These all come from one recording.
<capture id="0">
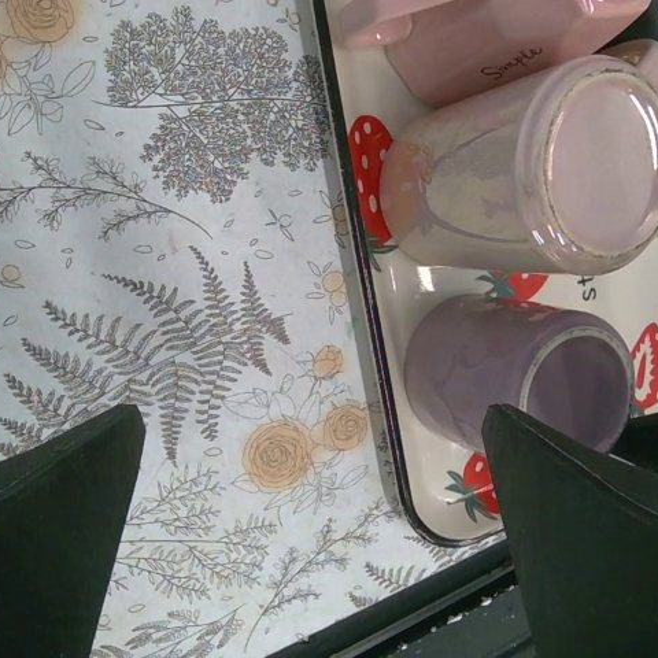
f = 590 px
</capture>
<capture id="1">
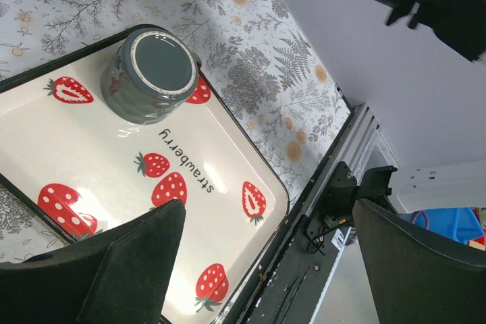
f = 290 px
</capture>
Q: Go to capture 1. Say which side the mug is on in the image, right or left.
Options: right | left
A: left
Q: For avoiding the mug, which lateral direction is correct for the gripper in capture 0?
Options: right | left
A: left
